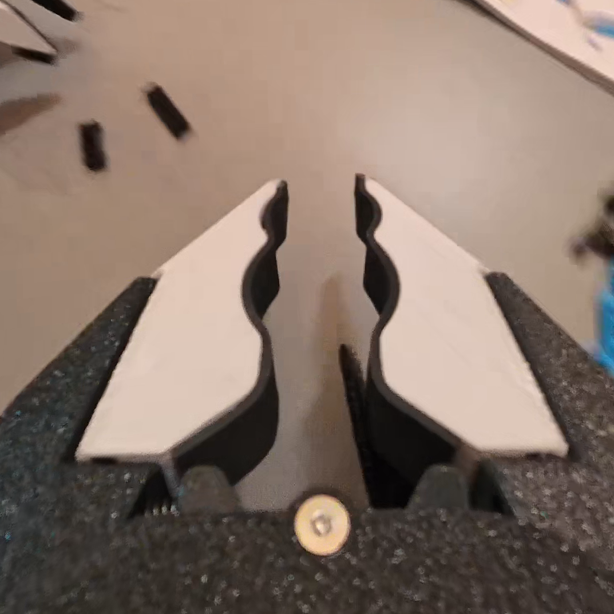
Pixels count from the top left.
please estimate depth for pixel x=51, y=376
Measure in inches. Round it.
3 inches
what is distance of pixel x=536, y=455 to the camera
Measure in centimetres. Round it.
7 centimetres
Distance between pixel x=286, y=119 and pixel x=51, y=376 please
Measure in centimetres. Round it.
16 centimetres
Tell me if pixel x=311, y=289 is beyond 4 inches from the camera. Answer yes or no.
yes
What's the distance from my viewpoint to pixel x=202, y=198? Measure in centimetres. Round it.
20 centimetres
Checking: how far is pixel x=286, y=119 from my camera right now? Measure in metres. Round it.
0.20 metres
